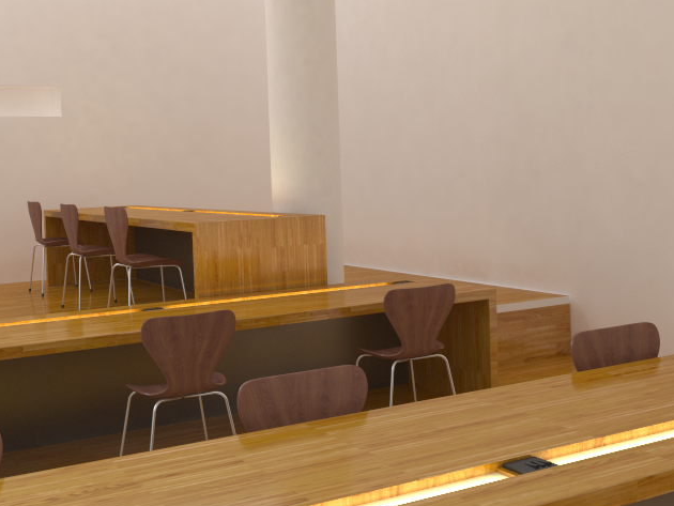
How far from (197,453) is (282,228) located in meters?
2.94

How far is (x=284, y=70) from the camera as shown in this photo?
557cm

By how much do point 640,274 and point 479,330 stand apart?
4.30 ft

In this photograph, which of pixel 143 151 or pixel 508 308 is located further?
pixel 143 151

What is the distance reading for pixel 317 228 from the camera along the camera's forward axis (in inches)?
203

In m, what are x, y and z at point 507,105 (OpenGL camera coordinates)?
(1.17, 1.01, -6.46)

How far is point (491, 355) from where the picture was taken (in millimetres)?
4806

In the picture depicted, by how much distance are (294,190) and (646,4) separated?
2288 millimetres

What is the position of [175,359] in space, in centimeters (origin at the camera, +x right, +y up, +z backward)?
(-62, -41, -365)

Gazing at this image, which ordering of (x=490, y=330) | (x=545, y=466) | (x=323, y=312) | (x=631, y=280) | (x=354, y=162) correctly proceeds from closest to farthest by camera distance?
(x=545, y=466), (x=323, y=312), (x=490, y=330), (x=631, y=280), (x=354, y=162)

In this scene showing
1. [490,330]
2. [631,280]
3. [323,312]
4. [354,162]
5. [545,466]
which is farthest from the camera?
[354,162]

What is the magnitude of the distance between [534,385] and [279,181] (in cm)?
320

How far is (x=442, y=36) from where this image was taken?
23.0 feet

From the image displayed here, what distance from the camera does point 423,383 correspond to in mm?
5325

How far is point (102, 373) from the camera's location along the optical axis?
4528 mm

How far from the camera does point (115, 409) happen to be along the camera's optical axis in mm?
4573

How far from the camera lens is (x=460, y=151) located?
6.94 metres

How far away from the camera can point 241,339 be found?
4.89 metres

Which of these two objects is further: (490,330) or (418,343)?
(490,330)

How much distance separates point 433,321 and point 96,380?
1.62 meters

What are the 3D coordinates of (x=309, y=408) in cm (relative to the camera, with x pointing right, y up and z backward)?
(-7, -41, -256)

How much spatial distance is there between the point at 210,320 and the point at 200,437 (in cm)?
100
